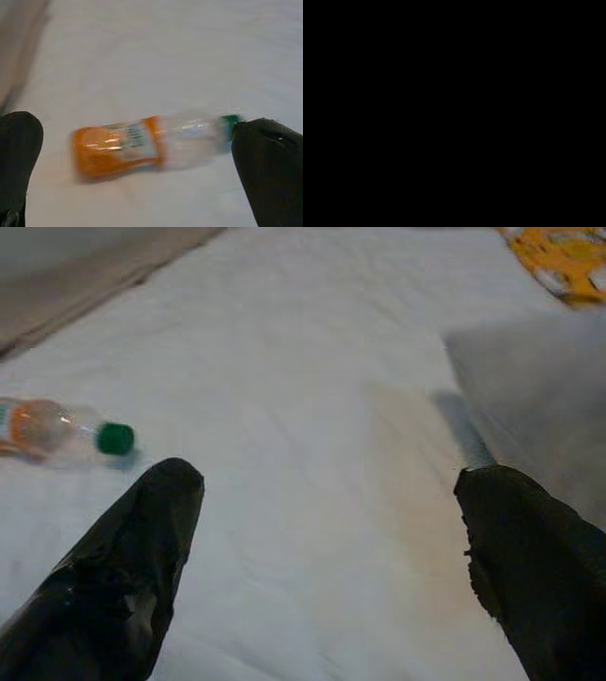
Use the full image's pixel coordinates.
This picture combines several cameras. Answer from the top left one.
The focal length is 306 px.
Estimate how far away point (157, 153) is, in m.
0.317
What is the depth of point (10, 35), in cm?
55.6
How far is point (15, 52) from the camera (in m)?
0.549
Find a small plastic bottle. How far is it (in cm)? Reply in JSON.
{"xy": [150, 144], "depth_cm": 31.6}
